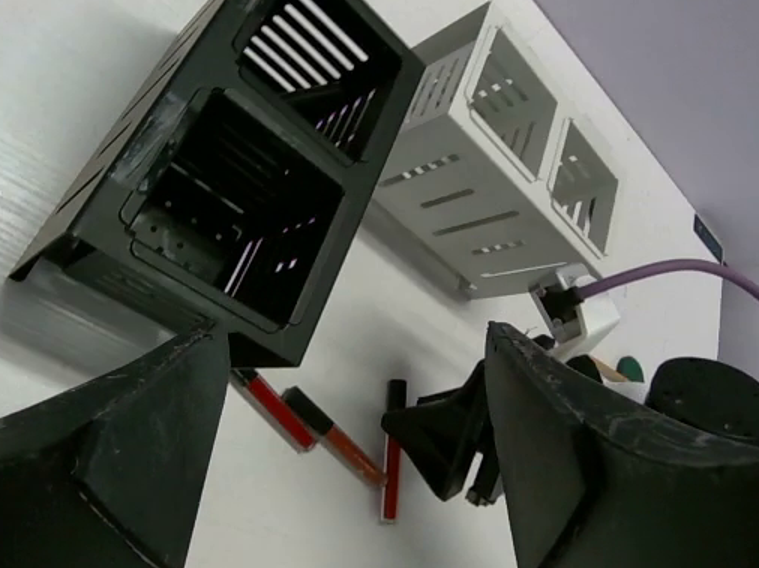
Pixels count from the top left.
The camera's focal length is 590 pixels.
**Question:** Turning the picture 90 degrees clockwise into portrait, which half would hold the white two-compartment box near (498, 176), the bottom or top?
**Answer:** bottom

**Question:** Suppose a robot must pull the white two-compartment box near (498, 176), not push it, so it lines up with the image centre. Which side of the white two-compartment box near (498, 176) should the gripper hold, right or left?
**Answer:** left

